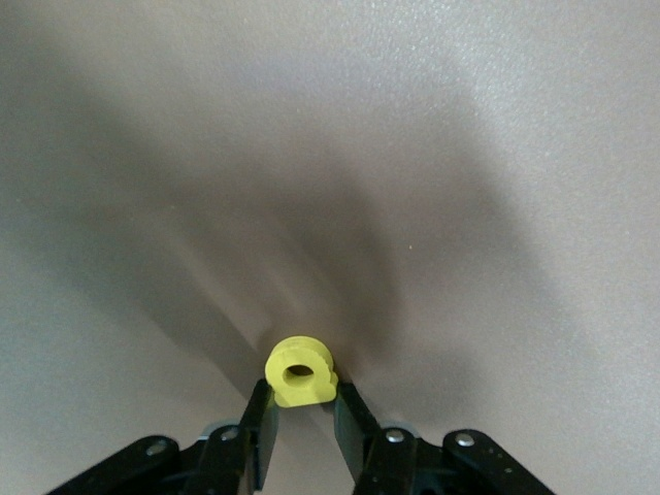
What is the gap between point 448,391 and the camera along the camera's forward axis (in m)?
0.148

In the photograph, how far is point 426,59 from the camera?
4.46 inches

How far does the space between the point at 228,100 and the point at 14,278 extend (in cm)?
11.2

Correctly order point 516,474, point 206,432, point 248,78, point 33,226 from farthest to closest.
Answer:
point 206,432, point 33,226, point 248,78, point 516,474

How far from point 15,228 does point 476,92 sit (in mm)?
166

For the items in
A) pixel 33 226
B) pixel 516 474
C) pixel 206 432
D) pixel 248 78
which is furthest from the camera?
pixel 206 432

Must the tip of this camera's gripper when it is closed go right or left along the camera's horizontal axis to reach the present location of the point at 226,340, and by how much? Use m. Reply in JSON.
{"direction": "left", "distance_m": 0.030}

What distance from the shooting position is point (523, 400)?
14.5 centimetres

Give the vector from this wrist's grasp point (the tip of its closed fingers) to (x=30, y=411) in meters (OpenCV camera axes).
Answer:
(-0.124, 0.009, 0.012)

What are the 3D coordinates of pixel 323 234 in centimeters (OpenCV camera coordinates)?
(-0.3, -0.6, 13.3)

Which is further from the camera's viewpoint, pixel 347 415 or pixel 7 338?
pixel 7 338

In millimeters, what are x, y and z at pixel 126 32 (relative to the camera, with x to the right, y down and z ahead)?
(-63, -67, 120)

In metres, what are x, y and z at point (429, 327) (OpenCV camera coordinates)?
(0.034, 0.026, 0.140)

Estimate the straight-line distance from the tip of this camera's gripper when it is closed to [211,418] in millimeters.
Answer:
41

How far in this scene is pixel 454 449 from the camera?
4.19 inches

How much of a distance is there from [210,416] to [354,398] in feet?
0.210

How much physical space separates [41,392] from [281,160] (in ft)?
0.488

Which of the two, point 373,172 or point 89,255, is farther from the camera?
point 89,255

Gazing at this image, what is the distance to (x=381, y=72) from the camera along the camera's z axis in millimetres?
116

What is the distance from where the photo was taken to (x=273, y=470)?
0.171m

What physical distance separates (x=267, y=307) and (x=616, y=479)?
148 millimetres

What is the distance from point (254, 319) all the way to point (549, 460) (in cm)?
12.6

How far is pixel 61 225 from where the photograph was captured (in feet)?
0.472

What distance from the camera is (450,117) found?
0.117 meters

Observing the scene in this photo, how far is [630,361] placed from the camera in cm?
13.6

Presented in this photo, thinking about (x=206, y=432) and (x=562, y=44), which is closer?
(x=562, y=44)

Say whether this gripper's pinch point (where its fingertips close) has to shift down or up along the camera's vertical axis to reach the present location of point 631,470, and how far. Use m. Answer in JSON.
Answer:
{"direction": "down", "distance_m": 0.020}
